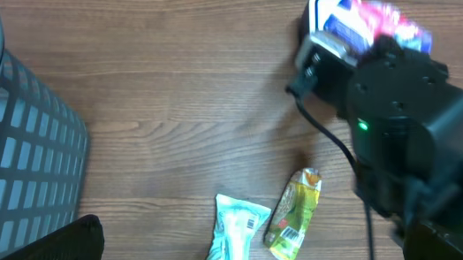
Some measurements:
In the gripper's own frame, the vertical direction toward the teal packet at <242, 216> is down.
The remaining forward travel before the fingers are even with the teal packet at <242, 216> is 26.0 centimetres.
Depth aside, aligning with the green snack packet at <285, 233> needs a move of 5.1 centimetres right and 23.9 centimetres down.
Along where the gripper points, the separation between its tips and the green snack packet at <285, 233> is 23.0 centimetres.
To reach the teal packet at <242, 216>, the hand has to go left.
